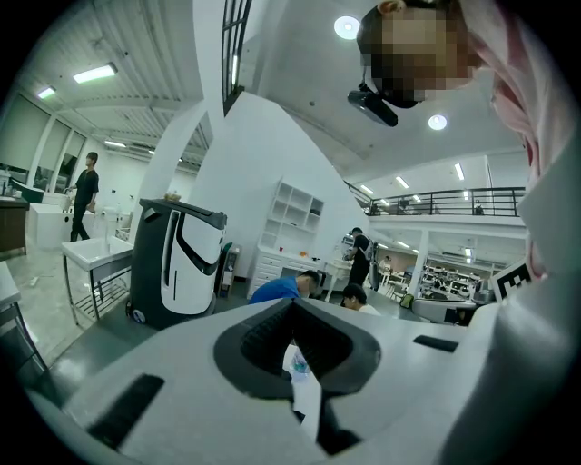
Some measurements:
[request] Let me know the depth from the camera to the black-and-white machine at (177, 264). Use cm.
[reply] 78.8 cm or so.
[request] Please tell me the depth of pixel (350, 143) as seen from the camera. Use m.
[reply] Maybe 5.154 m.
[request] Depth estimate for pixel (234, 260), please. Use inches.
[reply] 63.3 in.
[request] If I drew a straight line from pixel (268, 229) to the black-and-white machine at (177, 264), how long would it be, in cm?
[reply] approx 155.3 cm
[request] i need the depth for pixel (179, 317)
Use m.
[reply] 0.781 m from the camera.
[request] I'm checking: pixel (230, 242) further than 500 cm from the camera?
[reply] No
